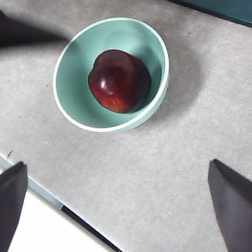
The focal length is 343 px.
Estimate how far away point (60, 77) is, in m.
0.369
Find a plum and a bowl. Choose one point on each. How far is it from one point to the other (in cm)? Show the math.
Plum: at (120, 80), depth ≈ 31.9 cm
Bowl: at (73, 71), depth ≈ 37.9 cm
Difference across the image ≈ 5.3 cm
Depth difference = 37.9 − 31.9 = 6.0 cm
Distance = √(difference across the image² + depth difference²) = √(5.3² + 6.0²) = 8.0 cm
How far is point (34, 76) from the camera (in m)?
0.435
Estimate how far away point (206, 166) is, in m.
0.323
